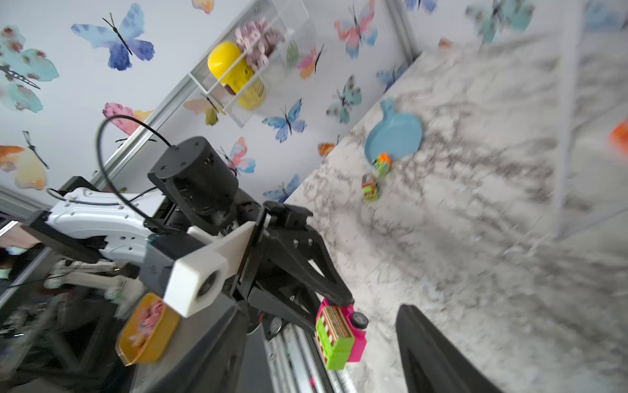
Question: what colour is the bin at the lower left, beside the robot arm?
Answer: Yellow-orange

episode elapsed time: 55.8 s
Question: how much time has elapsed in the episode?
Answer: 55.8 s have elapsed in the episode.

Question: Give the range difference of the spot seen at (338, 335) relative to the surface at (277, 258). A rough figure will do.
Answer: Around -4 cm.

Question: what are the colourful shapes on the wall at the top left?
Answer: Butterfly decorations

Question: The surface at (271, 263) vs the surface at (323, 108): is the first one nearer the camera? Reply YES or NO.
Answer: YES.

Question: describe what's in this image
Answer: A black robot gripper with a wrist camera is at a small pink and green object over a marble-patterned surface, with butterfly decorations on the white wall behind and a small blue dish further back.

